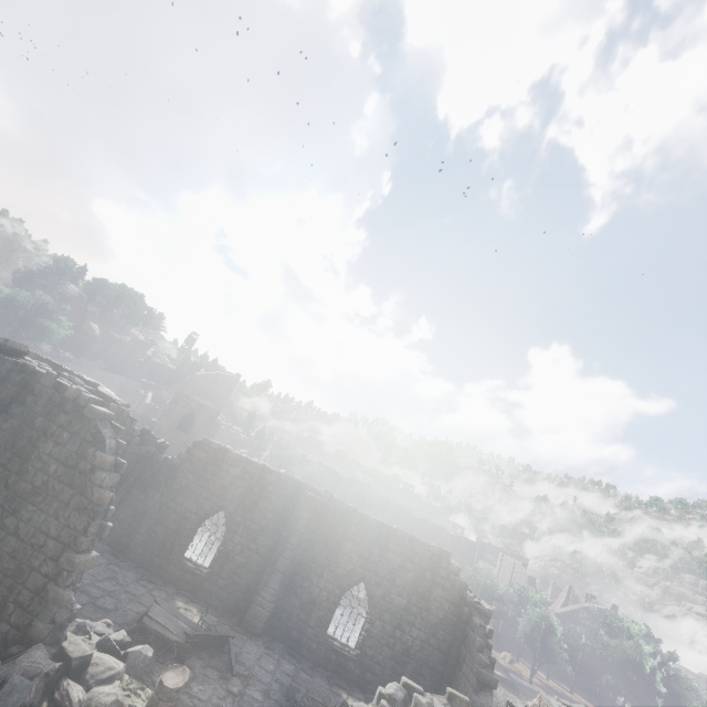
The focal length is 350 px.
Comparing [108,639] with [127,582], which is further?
[127,582]

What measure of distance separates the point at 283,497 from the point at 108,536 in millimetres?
9184

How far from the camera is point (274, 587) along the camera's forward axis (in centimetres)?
1738

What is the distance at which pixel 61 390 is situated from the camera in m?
11.5

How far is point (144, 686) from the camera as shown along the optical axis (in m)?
10.2

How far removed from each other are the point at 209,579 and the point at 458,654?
12.6 meters

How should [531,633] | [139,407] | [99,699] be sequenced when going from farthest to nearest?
[139,407], [531,633], [99,699]

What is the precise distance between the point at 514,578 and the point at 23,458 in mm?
86452

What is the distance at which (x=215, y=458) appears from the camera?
65.4 ft

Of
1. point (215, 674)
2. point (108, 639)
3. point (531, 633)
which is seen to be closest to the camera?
point (108, 639)

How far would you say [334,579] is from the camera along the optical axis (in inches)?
707

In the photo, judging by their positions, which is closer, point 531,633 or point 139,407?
point 531,633

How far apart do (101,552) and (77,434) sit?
1036 centimetres

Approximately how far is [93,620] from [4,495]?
600 cm

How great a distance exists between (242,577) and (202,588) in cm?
200

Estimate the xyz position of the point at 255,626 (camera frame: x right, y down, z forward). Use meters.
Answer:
(-4.60, 12.86, 16.62)

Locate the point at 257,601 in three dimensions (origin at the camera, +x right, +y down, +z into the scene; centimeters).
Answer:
(-460, 1193, 1700)

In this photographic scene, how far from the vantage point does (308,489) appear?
761 inches

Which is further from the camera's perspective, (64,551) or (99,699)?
(64,551)

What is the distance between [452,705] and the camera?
9.02 m

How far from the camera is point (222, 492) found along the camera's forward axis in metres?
19.3

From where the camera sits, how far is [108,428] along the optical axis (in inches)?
447

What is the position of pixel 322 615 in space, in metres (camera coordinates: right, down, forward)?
(-1.55, 12.92, 17.41)
